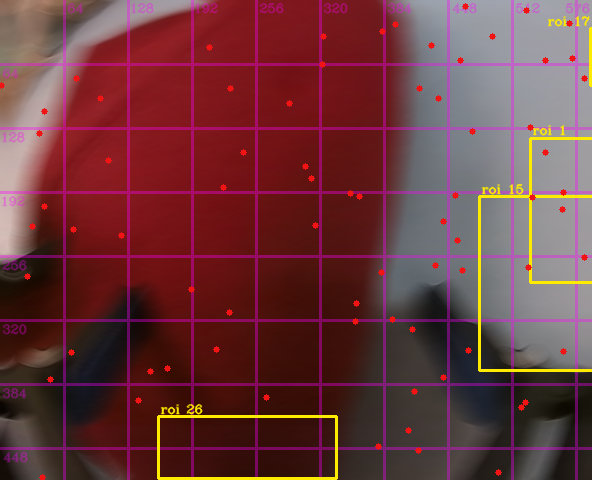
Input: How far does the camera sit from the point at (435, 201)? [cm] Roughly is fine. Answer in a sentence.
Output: The picture puts the point at (435, 201) at a depth of 13 cm.
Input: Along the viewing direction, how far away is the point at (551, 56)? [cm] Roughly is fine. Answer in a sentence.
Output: The z-distance from the camera to the point at (551, 56) is 12 cm.
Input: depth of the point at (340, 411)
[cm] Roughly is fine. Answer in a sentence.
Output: In camera coordinates, the point at (340, 411) has a depth of 11 cm.
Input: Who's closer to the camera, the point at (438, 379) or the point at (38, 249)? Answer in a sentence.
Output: In the depth comparison of the point at (438, 379) and the point at (38, 249), the closer one is the point at (438, 379).
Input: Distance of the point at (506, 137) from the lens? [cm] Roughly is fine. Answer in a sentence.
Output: Seen from the camera, the point at (506, 137) lies at a depth of 12 cm.
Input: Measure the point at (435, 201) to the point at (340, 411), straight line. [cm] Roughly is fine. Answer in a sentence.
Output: The distance of the point at (435, 201) from the point at (340, 411) is about 9 cm.
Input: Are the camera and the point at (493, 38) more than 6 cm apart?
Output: yes
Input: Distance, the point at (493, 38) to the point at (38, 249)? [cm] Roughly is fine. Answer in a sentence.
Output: The actual distance between the point at (493, 38) and the point at (38, 249) is close to 27 cm.
